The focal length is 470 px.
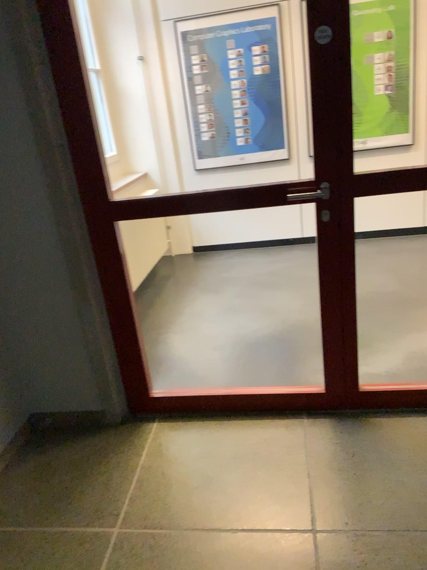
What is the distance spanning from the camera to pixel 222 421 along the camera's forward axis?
89.9 inches

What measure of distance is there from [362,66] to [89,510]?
3.93m

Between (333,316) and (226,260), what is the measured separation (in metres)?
2.53

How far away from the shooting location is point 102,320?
2.21 meters

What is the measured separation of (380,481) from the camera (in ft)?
5.94

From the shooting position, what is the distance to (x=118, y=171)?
4672 millimetres

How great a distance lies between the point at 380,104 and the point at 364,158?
18.2 inches

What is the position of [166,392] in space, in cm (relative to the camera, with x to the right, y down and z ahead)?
(-24, 60, 250)

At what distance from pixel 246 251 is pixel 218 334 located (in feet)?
5.53

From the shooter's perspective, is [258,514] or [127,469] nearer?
[258,514]

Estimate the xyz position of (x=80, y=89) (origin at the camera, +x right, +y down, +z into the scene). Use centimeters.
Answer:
(-52, -75, 188)

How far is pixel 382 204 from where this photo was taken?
458cm

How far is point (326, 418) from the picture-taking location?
87.0 inches

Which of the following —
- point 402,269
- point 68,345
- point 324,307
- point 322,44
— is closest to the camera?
point 322,44

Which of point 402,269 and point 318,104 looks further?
point 402,269

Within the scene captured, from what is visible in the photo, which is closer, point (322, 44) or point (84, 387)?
point (322, 44)

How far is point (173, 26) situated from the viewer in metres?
4.15

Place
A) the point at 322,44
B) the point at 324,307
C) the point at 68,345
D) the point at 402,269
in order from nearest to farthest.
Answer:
the point at 322,44, the point at 324,307, the point at 68,345, the point at 402,269

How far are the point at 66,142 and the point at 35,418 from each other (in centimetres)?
139

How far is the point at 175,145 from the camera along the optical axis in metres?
4.53

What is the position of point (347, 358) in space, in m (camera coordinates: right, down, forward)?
(0.61, 0.36, 2.15)

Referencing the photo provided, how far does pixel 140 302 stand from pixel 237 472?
6.63ft

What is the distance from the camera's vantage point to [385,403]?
2207 millimetres
